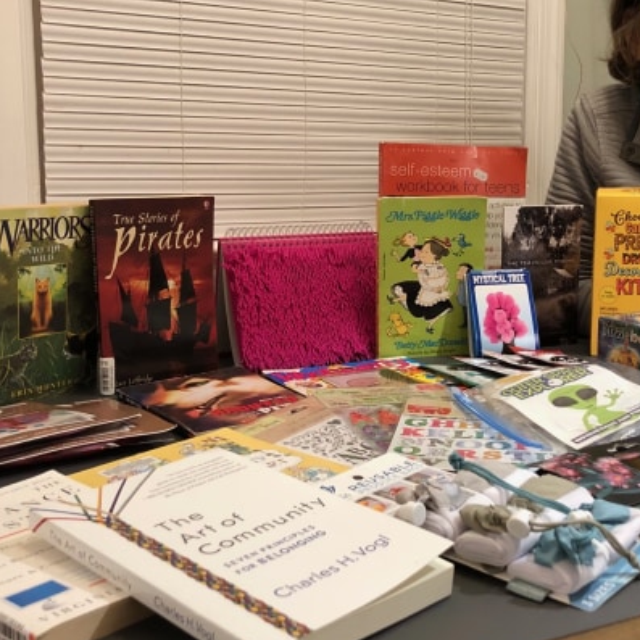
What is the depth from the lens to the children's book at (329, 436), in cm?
100.2
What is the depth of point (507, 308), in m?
1.435
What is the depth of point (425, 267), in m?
1.426
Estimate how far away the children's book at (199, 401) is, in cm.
113.8
